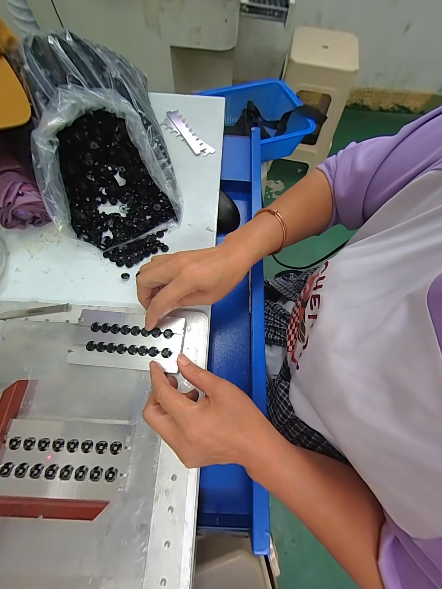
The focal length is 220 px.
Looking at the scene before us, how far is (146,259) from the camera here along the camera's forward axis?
1.019ft

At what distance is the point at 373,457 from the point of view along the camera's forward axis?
16.5 cm

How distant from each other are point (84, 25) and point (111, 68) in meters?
0.695

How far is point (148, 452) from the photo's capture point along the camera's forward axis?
22.6 centimetres

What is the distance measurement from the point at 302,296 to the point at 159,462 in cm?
26.1

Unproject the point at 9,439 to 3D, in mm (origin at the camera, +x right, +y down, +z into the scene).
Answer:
(-209, 143, 218)

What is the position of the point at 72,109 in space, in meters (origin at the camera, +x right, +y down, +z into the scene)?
(-0.190, -0.236, 0.282)

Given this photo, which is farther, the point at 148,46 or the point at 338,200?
the point at 148,46

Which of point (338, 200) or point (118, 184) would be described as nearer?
point (338, 200)

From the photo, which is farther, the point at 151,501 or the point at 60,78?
the point at 60,78

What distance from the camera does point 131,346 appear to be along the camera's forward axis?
9.90 inches

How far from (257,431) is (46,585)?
0.743 ft

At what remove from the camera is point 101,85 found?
0.294 metres

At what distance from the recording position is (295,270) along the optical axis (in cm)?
55.3

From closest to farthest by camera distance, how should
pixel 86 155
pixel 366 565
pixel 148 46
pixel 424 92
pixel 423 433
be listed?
pixel 423 433 → pixel 366 565 → pixel 86 155 → pixel 148 46 → pixel 424 92

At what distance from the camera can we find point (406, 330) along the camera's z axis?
0.507ft

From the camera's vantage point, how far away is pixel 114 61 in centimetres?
32.8

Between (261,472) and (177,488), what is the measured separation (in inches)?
3.48

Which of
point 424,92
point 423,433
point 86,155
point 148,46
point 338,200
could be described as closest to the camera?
point 423,433

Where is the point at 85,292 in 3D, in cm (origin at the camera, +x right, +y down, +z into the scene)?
(-18.0, -0.2, 29.3)

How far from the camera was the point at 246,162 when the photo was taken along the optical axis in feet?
1.776

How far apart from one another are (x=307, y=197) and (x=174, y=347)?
252 millimetres

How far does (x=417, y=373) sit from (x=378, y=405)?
35 mm
